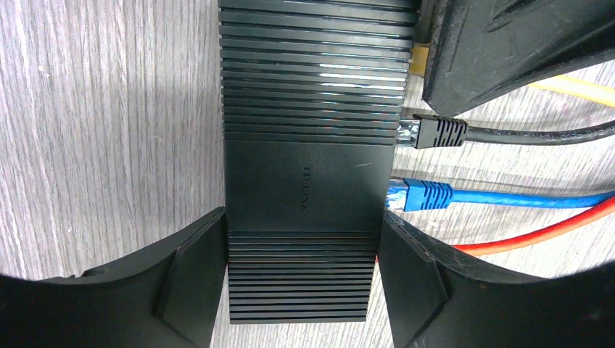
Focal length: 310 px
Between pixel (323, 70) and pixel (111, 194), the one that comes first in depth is pixel (323, 70).
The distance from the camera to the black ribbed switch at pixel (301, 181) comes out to 0.12 m.
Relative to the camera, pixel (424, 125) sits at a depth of 0.13 m.
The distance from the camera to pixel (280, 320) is 0.15 m.
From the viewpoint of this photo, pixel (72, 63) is 0.12 m away.
